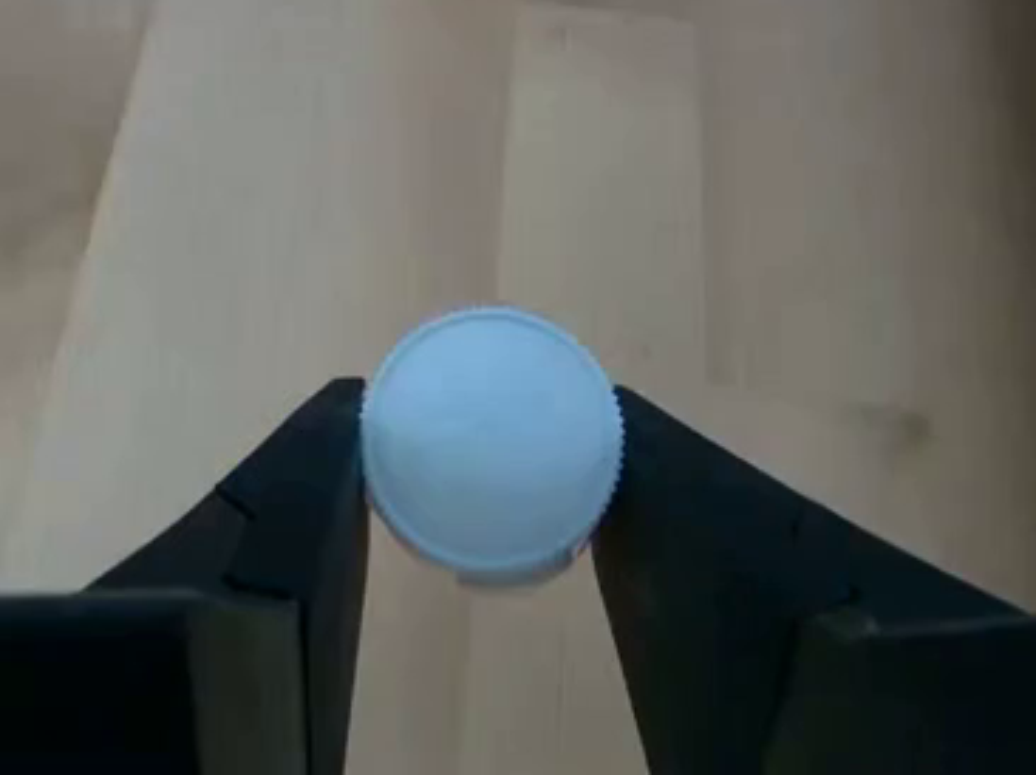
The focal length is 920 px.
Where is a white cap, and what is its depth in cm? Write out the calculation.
Position in the image: (493, 420)
Edges: (492, 309), (492, 581)
Span in the image = 581 − 309 = 272 px
Physical span ≈ 2.8 cm
Depth = focal length × physical span / span in the image = 920 × 2.8 / 272 = 9.5 cm
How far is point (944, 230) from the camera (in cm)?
21.4
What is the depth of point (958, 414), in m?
0.195
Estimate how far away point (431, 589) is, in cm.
17.9
